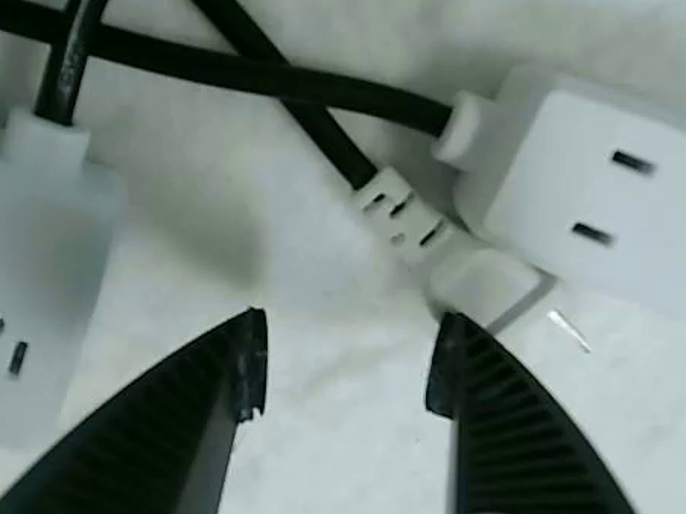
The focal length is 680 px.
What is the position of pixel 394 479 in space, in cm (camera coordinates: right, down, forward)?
(1.1, 4.9, 15.2)

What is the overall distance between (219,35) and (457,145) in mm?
45

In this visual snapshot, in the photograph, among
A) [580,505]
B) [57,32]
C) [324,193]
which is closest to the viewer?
[580,505]

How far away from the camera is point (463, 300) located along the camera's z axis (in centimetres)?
13.8

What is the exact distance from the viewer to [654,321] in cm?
14.2

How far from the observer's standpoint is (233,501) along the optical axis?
0.495 feet

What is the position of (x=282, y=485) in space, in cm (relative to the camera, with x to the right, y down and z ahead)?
(-1.3, 5.0, 15.0)

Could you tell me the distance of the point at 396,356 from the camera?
143 millimetres

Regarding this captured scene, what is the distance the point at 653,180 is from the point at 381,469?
8.1 centimetres

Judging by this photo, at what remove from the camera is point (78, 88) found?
0.363 feet

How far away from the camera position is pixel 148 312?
13.4cm

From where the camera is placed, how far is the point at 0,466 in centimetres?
13.9

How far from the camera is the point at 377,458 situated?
0.491 feet

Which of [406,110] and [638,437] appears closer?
[406,110]

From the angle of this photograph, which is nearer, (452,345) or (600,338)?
(452,345)

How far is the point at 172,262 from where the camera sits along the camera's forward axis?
0.430 ft

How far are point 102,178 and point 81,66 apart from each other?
0.75 inches

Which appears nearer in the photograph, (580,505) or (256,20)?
(580,505)

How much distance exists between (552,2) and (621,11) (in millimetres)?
13

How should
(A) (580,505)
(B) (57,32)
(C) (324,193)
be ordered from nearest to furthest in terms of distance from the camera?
1. (A) (580,505)
2. (B) (57,32)
3. (C) (324,193)

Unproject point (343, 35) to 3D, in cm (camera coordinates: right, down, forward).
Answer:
(0.0, -3.8, 11.8)

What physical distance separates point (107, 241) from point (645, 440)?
119 mm
